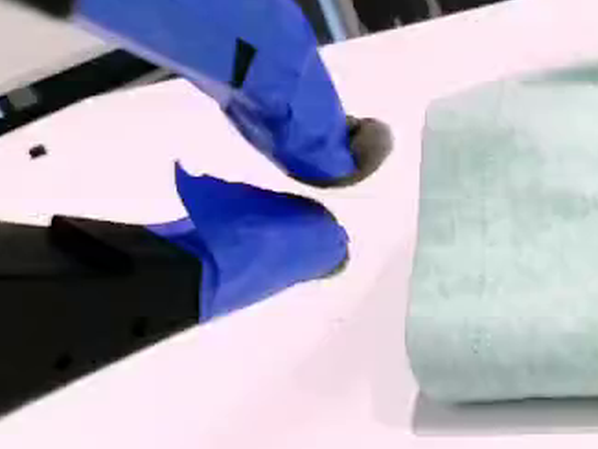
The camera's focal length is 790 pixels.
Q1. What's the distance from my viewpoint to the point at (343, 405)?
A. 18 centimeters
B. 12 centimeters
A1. A. 18 centimeters

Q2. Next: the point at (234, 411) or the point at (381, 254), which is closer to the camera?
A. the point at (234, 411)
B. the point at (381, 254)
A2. A. the point at (234, 411)

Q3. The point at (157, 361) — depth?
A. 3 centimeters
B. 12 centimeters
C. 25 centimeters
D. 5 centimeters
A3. C. 25 centimeters

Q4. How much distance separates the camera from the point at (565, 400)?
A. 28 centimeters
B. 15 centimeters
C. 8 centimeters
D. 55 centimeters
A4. B. 15 centimeters

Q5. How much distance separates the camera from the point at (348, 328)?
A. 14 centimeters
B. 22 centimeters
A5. B. 22 centimeters

